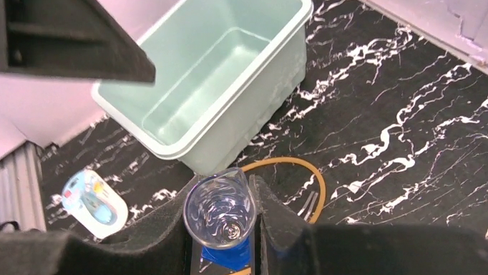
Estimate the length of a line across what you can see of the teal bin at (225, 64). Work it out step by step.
Actual size: about 23.0 cm
Opposite edges: (164, 15), (273, 112)
Size in pixels = sqrt((273 - 164)^2 + (112 - 15)^2) = 146 px
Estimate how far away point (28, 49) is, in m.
0.16
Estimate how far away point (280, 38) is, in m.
0.39
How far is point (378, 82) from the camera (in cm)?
48.4
